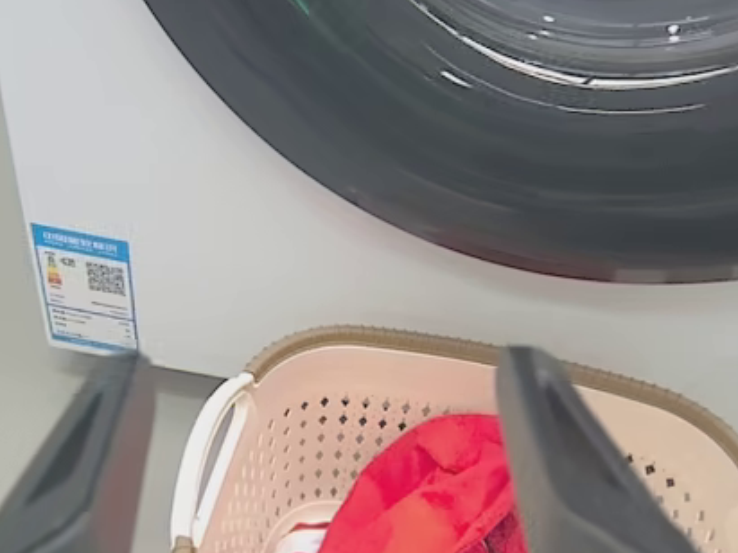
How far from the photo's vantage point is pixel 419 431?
0.423m

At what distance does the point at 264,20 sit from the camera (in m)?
0.346

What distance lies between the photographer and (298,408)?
1.395 feet

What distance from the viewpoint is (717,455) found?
1.340 ft

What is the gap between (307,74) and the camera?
14.18 inches
